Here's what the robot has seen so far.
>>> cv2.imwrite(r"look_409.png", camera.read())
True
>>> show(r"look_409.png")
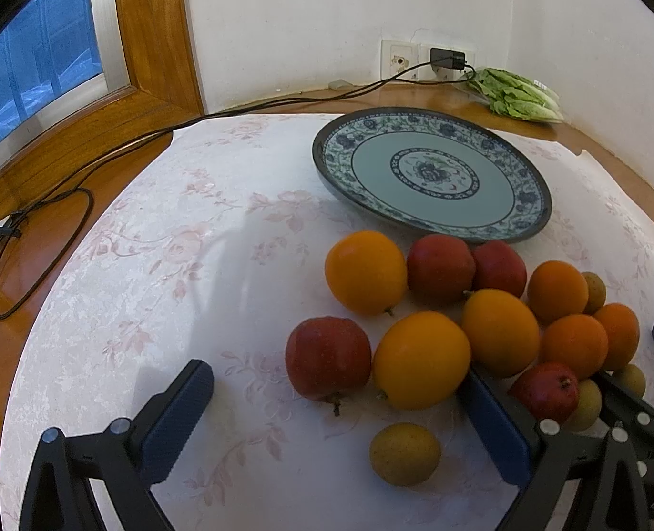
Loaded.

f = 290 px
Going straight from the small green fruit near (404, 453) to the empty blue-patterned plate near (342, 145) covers twenty centimetres.
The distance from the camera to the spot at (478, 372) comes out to nine centimetres.
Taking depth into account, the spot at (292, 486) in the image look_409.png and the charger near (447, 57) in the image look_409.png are sixty-two centimetres apart.
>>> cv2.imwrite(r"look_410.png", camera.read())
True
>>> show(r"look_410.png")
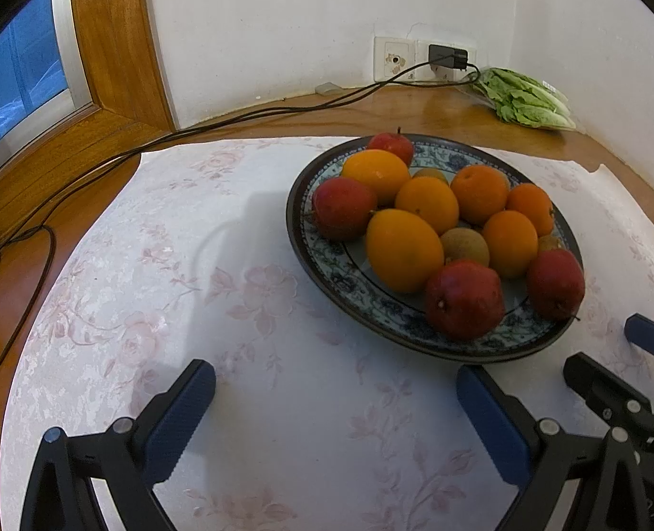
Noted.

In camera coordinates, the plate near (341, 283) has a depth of thirteen centimetres.
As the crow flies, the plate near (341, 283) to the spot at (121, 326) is twelve centimetres.
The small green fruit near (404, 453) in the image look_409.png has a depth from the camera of seven centimetres.
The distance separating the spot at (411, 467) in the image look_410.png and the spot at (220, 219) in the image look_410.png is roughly seventeen centimetres.
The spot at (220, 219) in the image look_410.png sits eighteen centimetres from the camera.
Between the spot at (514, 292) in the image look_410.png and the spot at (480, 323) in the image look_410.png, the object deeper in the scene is the spot at (514, 292) in the image look_410.png.
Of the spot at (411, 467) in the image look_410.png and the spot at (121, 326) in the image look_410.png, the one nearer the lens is the spot at (411, 467) in the image look_410.png.
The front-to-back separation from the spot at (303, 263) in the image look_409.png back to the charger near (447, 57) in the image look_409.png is twenty-six centimetres.
